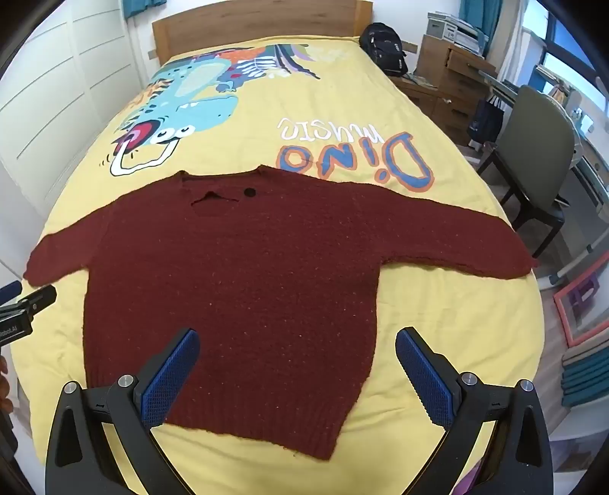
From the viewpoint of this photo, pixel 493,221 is 39.9 centimetres away.
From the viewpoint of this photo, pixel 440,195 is 42.9 centimetres away.
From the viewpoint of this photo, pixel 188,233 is 36.7 centimetres away.
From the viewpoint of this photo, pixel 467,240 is 36.6 centimetres away.
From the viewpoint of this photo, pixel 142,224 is 37.5 centimetres away.
